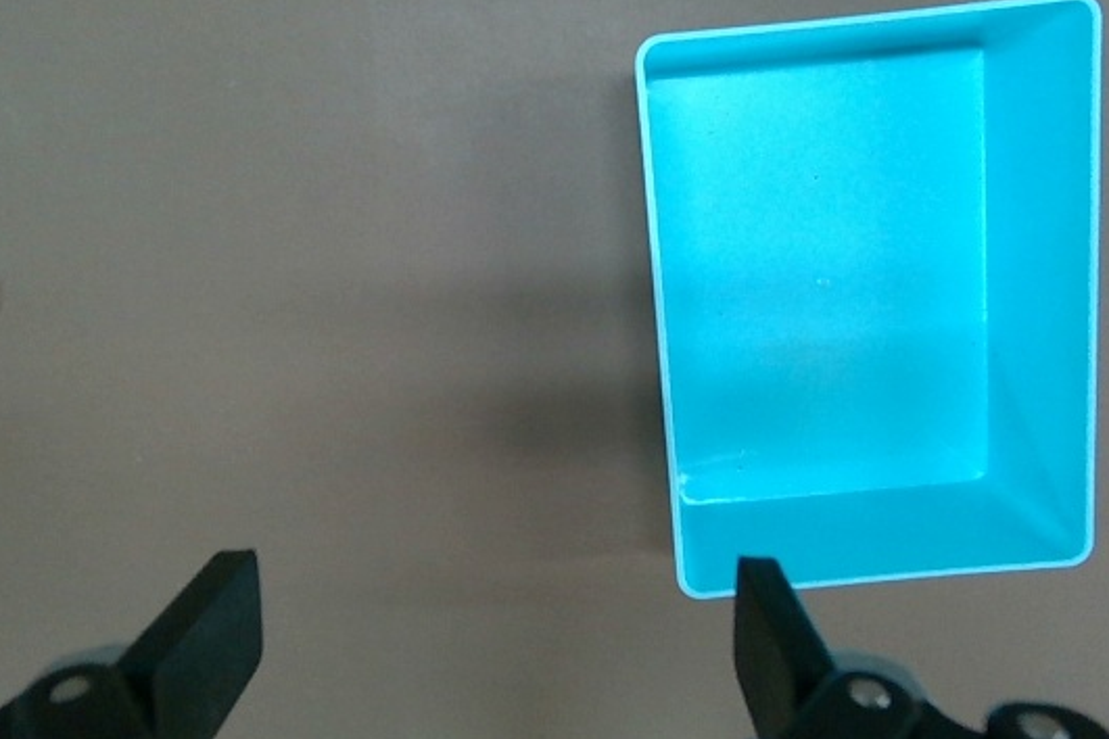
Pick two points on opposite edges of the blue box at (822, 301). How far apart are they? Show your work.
Physical size ~ 25.1 cm
Edges: (657, 315), (1096, 278)
Apparent size = sqrt((1096 - 657)**2 + (315 - 278)**2) = 441 px
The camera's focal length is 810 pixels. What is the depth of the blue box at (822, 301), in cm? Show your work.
Distance = focal length * physical size / apparent size = 810 * 25.1 / 441 = 46.1 cm
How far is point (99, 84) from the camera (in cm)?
52.4
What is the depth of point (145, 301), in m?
0.547
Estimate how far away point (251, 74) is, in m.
0.521
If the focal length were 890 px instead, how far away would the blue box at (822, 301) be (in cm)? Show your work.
Distance = focal length * physical size / apparent size = 890 * 25.1 / 441 = 50.7 cm
